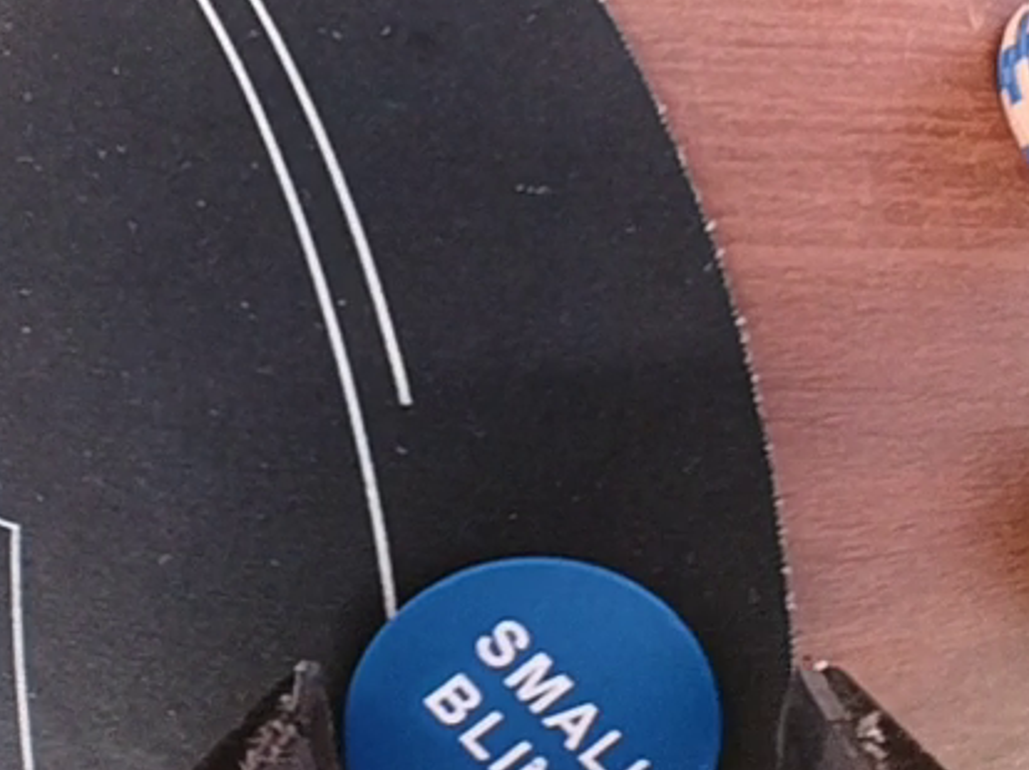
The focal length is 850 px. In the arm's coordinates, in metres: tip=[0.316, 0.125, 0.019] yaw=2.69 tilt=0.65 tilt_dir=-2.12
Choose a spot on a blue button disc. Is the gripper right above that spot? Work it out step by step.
Blue button disc: at (530, 709)
Where the gripper would land: (563, 712)
Offset right in the image ≈ -0.004 m
Offset up in the image ≈ 0.001 m
Image right, in the arm's axes = (cos(yaw), sin(yaw)) = (cos(2.69), sin(2.69)) = (-0.900, 0.436)
Image up, in the arm's axes = (-sin(yaw), cos(yaw)) = (-0.436, -0.900)
Move = offset right · image right + offset up · image up = -0.004 · (-0.900, 0.436) + 0.001 · (-0.436, -0.900) = (0.003, -0.003) m
Goal = tip + move = (0.316, 0.125) + (0.003, -0.003) = (0.319, 0.122) m
Distance to move = √(0.003² + (-0.003)²) = 0.004 m
Lined up (within 0.02 m)? 0.004 < 0.02, so yes
